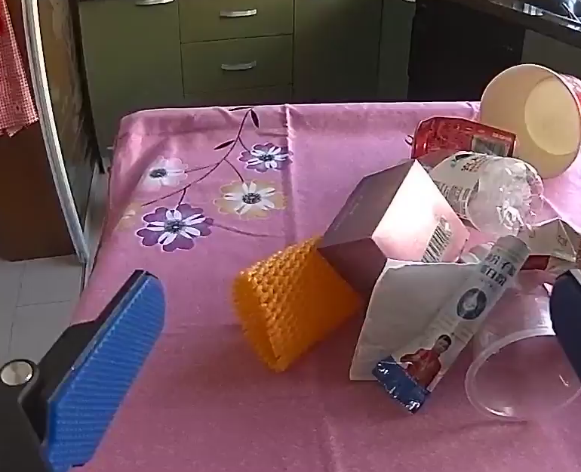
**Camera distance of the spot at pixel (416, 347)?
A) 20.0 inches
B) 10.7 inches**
B

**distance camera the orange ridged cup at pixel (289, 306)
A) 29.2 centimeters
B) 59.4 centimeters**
A

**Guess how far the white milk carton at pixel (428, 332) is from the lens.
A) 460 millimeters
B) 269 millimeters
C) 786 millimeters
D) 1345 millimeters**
B

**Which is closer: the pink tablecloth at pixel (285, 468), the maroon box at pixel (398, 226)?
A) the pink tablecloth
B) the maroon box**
A

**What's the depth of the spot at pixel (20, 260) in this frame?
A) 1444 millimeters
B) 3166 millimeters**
A

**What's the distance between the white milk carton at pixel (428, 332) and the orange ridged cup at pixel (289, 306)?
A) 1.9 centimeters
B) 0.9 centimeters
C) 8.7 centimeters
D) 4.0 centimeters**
C

